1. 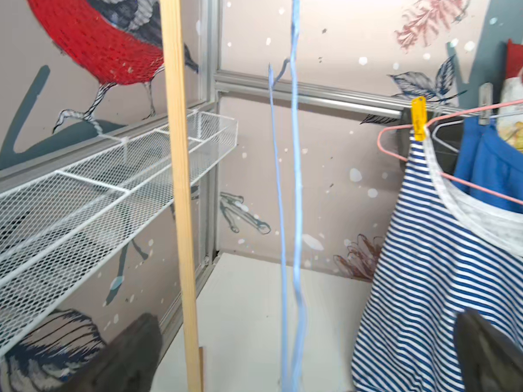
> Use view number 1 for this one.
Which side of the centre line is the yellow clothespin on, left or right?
right
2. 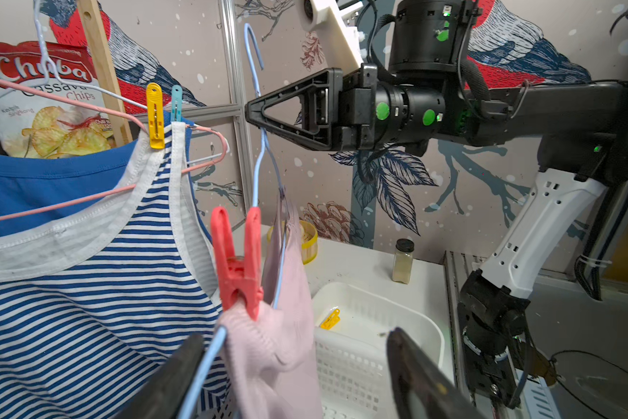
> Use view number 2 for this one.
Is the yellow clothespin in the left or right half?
left
